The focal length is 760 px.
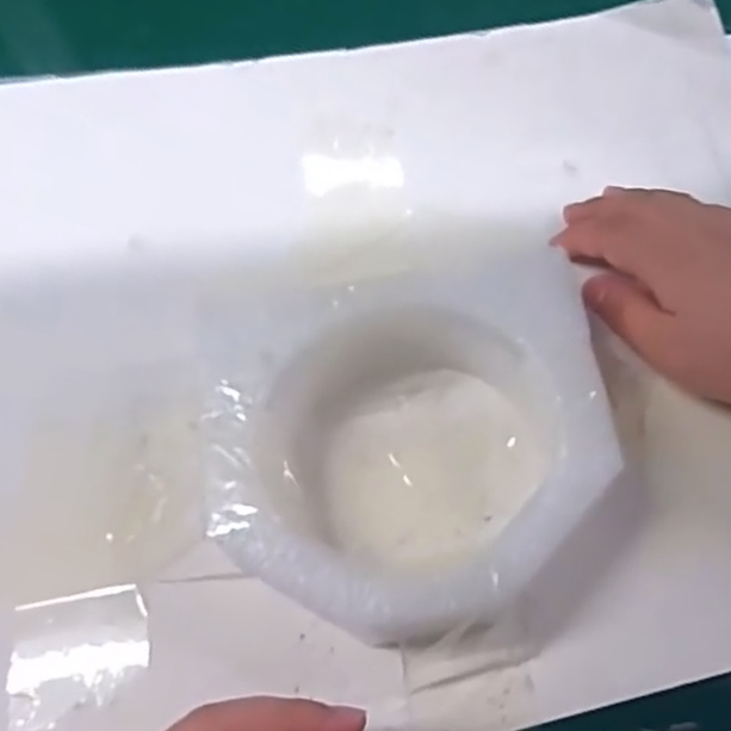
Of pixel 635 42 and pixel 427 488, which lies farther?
pixel 635 42

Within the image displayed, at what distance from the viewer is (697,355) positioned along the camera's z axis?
0.287 metres

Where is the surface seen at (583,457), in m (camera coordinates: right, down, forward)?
(0.081, 0.034, 0.266)

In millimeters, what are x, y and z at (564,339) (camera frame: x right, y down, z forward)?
(79, -10, 288)

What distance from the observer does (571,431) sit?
0.892 ft

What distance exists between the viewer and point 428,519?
30.0cm

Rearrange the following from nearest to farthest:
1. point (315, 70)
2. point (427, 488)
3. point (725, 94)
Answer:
1. point (427, 488)
2. point (725, 94)
3. point (315, 70)

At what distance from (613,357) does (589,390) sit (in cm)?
5.7

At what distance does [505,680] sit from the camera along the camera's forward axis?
26.4cm

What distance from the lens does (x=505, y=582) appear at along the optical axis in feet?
0.808

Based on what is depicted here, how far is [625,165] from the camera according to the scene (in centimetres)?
37.8

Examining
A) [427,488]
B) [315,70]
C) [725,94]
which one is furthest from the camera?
[315,70]

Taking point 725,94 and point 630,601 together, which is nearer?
point 630,601

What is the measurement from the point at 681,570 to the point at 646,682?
0.046 m

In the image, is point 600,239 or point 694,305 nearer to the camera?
point 694,305

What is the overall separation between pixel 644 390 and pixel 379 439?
114 mm

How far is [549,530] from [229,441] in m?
0.116

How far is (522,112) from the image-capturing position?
1.315 ft

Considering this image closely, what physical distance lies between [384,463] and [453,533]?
41mm

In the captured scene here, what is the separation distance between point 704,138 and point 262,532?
11.51 inches

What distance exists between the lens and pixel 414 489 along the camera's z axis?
1.010ft

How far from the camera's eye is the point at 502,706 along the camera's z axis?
0.260m

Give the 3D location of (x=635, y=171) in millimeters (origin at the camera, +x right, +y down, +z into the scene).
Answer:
(139, -97, 377)
